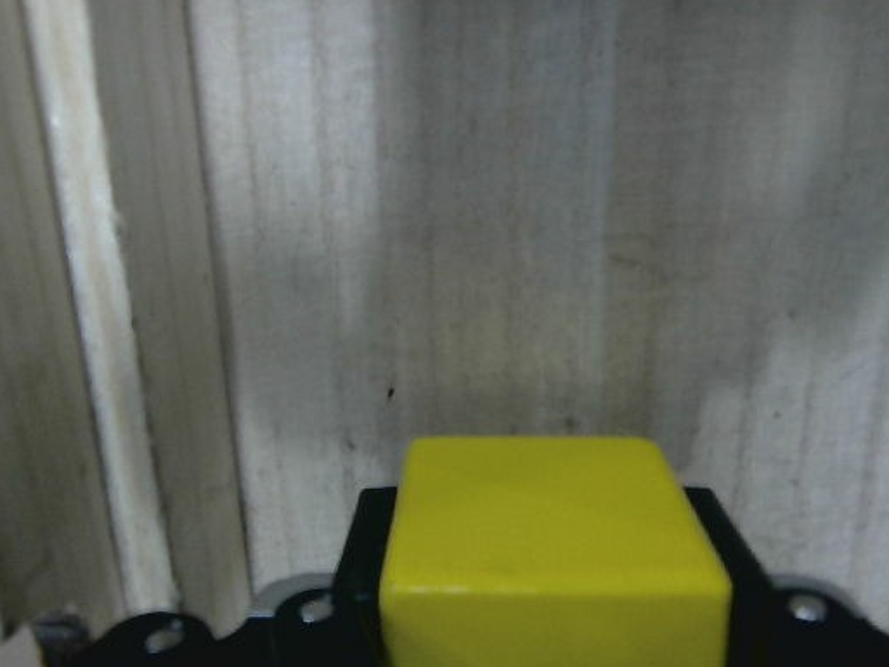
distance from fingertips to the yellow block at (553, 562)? 4.0 cm
